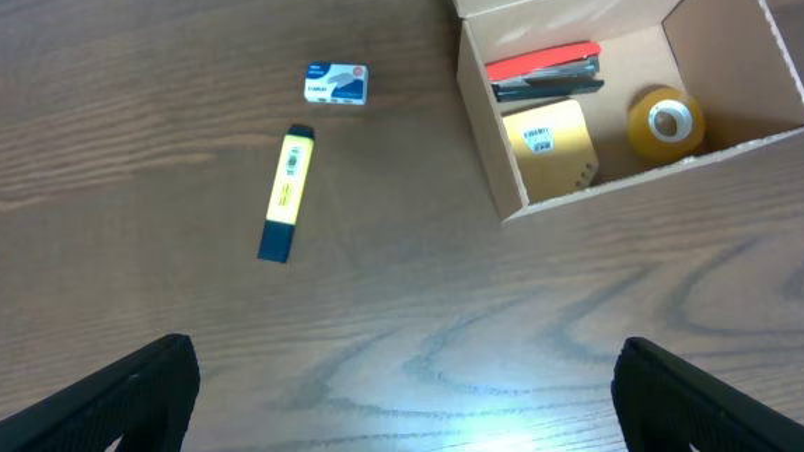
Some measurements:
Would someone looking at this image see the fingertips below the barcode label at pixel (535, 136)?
Yes.

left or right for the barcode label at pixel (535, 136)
Right.

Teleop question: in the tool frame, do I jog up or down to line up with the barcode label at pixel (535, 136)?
Down.

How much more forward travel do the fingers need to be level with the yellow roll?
287 mm.

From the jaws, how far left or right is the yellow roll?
216 mm to the right.

